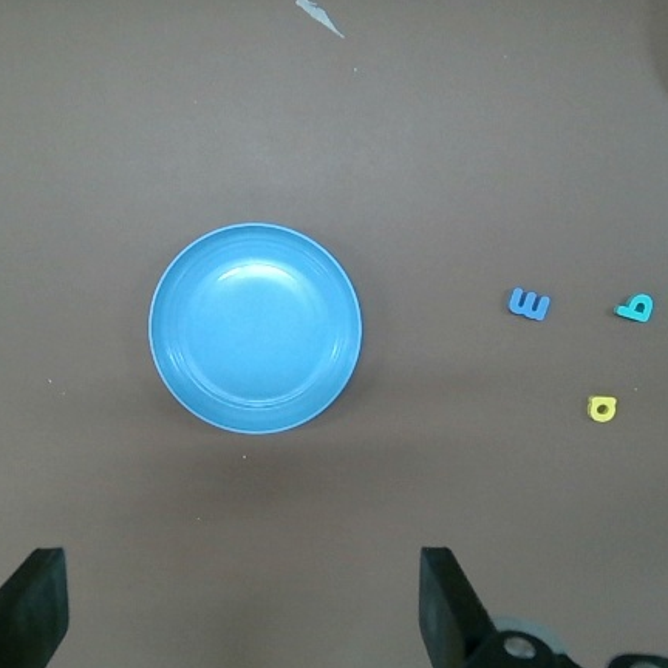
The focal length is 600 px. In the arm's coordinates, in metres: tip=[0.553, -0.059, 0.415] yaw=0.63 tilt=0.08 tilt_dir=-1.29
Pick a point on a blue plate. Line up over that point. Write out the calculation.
Blue plate: at (255, 330)
Going straight down, the gripper lands at: (284, 329)
Error right in the picture: about -0.027 m
Error up in the picture: about 0.000 m
Picture right, in the arm's axes = (cos(yaw), sin(yaw)) = (cos(0.63), sin(0.63)) = (0.808, 0.589)
Picture up, in the arm's axes = (-sin(yaw), cos(yaw)) = (-0.589, 0.808)
Move = error right * picture right + error up * picture up = -0.027 * (0.808, 0.589) + 0.000 * (-0.589, 0.808) = (-0.022, -0.016) m
New position = tip + move = (0.553, -0.059) + (-0.022, -0.016) = (0.531, -0.075) m
Distance to move = sqrt((-0.022)^2 + (-0.016)^2) = 0.027 m
Lined up before the move (within 0.02 m)? 0.027 >= 0.02, so no
